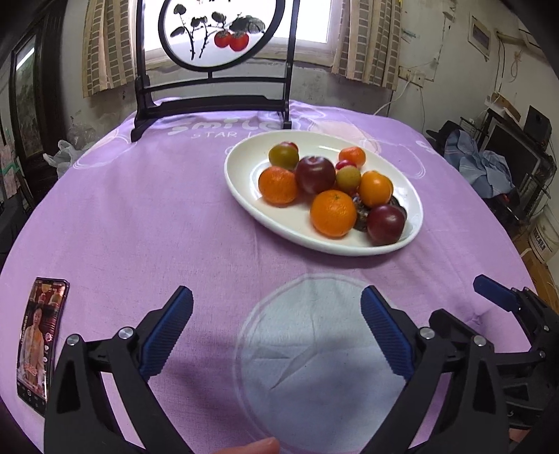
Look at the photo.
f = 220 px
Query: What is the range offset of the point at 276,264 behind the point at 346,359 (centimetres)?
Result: My estimate is 5.4 cm.
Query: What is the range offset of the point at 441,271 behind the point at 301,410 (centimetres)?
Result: My estimate is 8.7 cm.
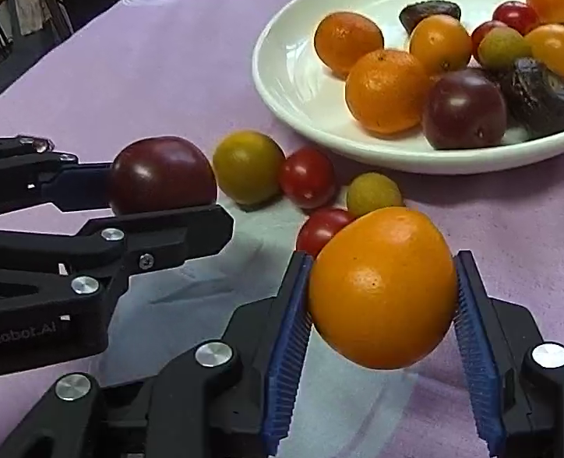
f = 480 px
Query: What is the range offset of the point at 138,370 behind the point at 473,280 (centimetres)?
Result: My estimate is 10.8 cm.
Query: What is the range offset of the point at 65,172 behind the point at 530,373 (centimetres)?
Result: My estimate is 10.1 cm.
